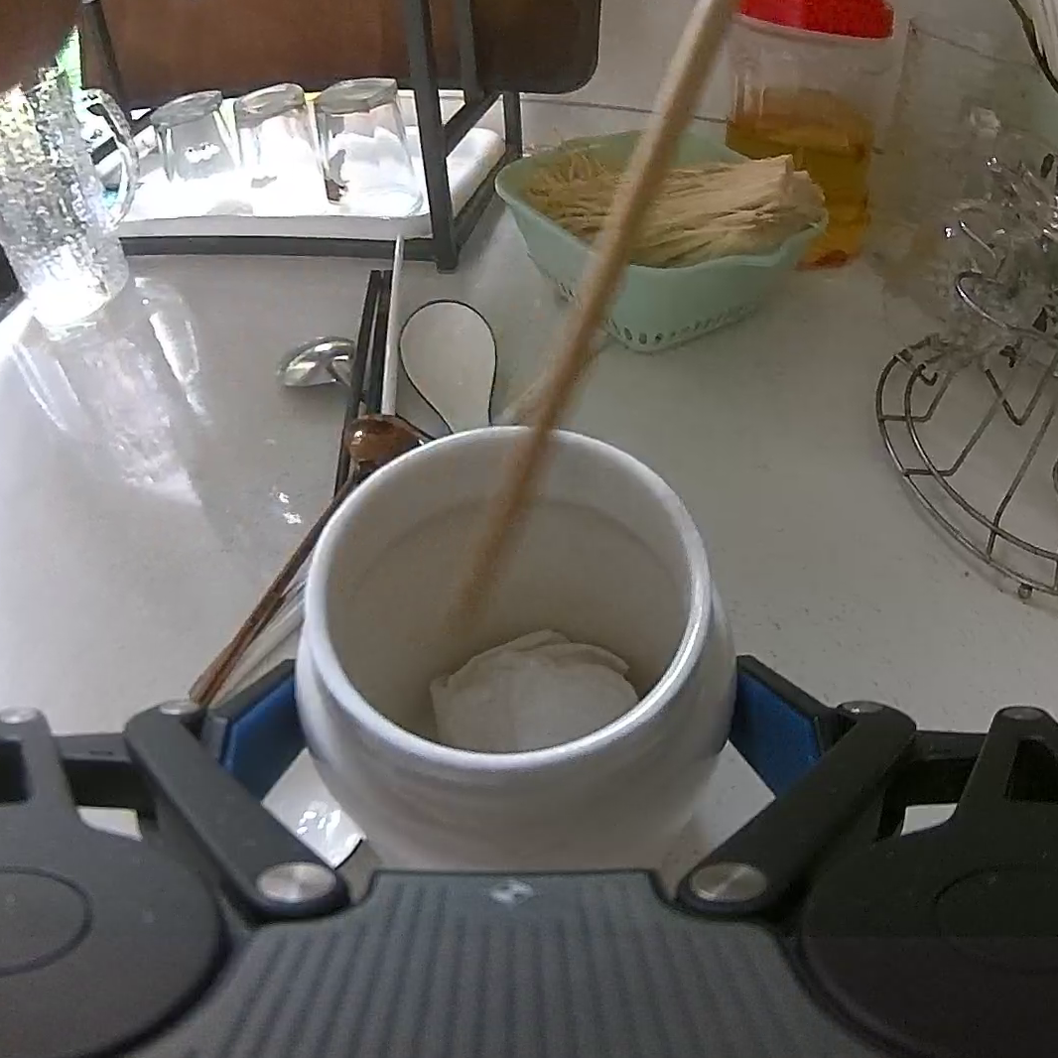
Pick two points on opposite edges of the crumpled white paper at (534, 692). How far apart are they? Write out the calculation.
Actual size ~ 4.2 cm
Endpoints: (436, 729), (624, 660)
Size in the image = sqrt((624 - 436)**2 + (729 - 660)**2) = 200 px
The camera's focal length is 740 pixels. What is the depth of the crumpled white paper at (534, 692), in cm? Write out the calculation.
Distance = focal length * actual size / size in the image = 740 * 4.2 / 200 = 15.5 cm
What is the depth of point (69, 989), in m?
0.037
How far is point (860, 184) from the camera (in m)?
0.377
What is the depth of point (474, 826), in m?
0.095
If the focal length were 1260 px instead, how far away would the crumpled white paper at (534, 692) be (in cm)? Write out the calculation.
Distance = focal length * actual size / size in the image = 1260 * 4.2 / 200 = 26.5 cm
